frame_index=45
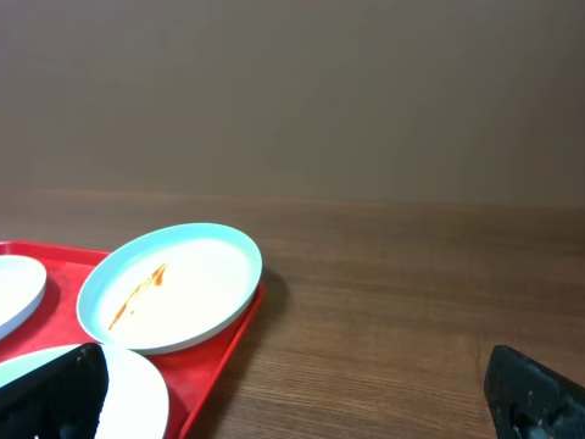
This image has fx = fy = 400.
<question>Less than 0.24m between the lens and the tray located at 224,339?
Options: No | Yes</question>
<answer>No</answer>
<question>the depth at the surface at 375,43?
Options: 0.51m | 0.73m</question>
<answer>0.51m</answer>
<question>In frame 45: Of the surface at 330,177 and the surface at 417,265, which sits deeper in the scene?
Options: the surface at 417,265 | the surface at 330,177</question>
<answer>the surface at 330,177</answer>
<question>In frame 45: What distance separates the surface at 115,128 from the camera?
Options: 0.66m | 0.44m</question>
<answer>0.66m</answer>
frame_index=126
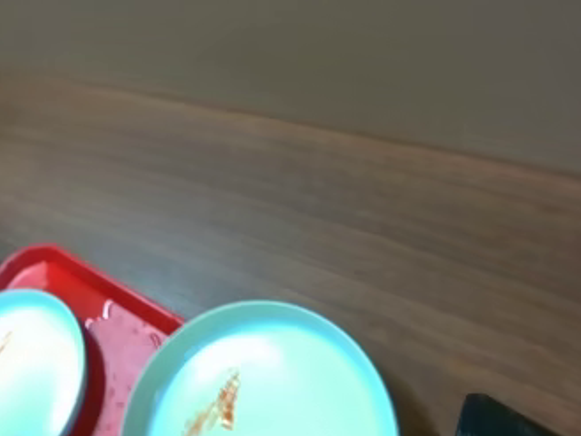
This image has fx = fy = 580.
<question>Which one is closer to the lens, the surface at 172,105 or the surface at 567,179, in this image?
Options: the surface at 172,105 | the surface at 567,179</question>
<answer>the surface at 567,179</answer>
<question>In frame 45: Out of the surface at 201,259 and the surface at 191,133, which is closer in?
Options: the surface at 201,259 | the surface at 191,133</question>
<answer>the surface at 201,259</answer>
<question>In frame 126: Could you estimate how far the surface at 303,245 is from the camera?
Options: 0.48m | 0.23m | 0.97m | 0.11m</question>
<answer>0.48m</answer>
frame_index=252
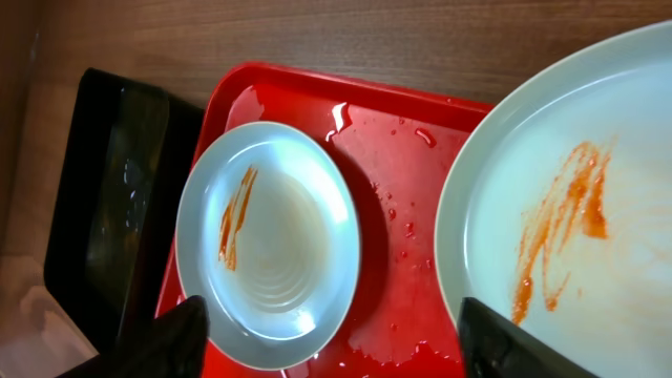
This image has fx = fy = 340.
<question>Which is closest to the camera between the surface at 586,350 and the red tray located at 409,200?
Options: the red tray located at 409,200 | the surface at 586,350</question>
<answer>the surface at 586,350</answer>
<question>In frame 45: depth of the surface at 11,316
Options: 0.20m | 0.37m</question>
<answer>0.37m</answer>
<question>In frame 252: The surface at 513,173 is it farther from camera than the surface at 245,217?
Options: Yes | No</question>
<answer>No</answer>
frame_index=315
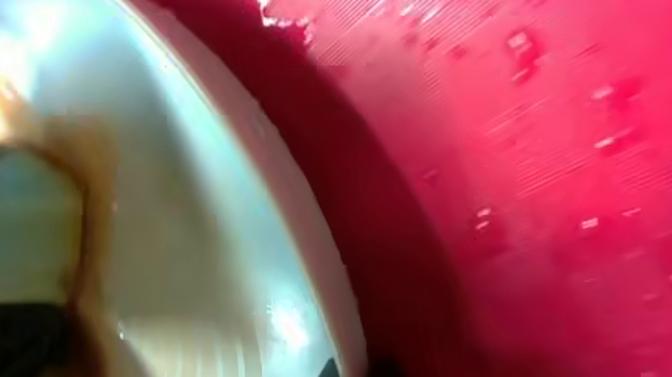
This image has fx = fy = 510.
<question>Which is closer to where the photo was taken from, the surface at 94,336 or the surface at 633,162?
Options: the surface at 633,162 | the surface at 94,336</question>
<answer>the surface at 633,162</answer>
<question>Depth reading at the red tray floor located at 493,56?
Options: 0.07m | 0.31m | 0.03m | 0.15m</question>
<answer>0.07m</answer>
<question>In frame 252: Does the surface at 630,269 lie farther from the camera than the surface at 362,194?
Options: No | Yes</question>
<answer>No</answer>
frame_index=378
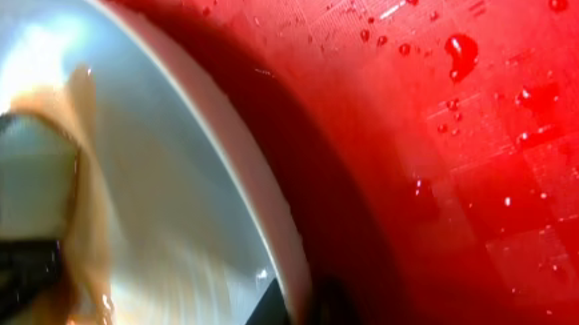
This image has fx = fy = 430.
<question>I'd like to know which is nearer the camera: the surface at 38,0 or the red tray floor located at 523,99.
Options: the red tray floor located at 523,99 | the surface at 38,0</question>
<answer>the red tray floor located at 523,99</answer>
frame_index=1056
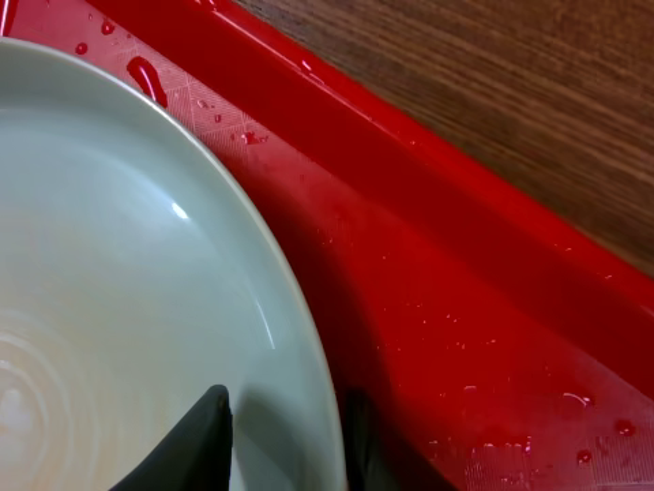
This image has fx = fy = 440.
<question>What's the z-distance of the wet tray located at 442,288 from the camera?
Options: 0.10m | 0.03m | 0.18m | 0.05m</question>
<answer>0.10m</answer>
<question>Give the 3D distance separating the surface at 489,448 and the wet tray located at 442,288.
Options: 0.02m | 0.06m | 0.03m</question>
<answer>0.03m</answer>
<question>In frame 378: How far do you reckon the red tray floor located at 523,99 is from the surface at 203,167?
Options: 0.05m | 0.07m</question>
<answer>0.07m</answer>
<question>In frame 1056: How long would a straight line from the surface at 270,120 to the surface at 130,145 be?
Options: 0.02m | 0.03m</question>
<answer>0.03m</answer>
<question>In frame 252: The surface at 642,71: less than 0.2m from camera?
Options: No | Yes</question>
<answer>Yes</answer>
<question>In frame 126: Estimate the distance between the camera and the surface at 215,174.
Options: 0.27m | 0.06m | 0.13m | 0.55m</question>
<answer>0.55m</answer>
